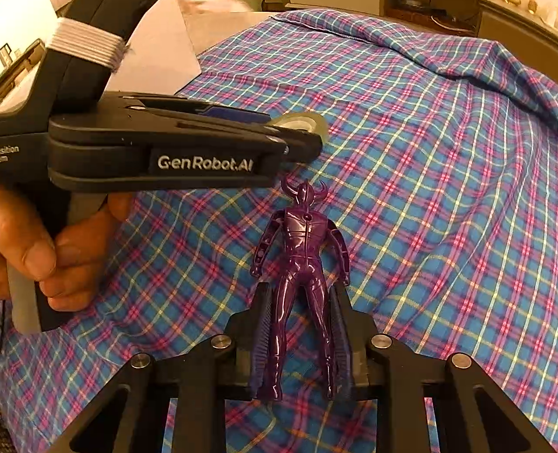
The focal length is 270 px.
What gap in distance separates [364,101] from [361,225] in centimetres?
12.0

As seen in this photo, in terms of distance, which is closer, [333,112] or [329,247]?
[329,247]

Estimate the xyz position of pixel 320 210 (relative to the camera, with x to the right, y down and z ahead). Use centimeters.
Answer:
(2.4, -0.9, 15.5)

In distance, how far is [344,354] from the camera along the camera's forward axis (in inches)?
2.89

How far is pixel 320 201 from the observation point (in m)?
0.155

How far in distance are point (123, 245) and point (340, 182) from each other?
0.505 ft

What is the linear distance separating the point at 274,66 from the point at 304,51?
4.6cm

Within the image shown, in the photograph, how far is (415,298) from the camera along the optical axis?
11.6 centimetres

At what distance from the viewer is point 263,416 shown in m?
0.102

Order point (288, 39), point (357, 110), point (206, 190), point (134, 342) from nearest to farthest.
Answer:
point (134, 342)
point (206, 190)
point (357, 110)
point (288, 39)

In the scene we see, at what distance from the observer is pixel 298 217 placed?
0.441ft

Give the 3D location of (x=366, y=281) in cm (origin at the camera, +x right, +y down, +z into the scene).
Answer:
(4.4, 2.8, 13.0)

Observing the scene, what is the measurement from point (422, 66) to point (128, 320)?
34.4 centimetres

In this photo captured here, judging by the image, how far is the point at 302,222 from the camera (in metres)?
0.133

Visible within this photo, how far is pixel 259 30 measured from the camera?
31.0cm

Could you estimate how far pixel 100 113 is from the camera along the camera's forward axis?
0.228 ft

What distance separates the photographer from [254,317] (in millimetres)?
91

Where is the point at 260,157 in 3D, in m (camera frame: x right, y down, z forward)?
(-0.007, -0.025, 0.095)

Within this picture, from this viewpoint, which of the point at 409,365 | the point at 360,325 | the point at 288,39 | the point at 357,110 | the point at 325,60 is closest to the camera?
the point at 409,365

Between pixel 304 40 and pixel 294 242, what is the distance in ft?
0.960

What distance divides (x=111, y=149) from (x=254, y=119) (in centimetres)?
13.4

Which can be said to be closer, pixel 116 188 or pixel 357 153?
pixel 116 188

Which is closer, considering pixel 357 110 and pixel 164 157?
pixel 164 157
